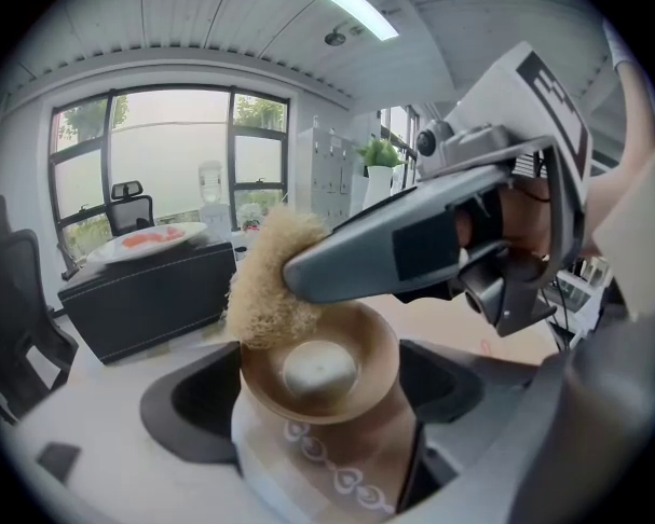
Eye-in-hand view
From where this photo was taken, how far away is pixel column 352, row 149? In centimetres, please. 242.7
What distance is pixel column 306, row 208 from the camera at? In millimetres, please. 2320
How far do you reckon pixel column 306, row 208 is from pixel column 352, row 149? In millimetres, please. 1343
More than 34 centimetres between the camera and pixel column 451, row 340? No.
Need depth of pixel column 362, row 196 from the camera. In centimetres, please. 295.9
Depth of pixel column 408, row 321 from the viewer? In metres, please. 0.208
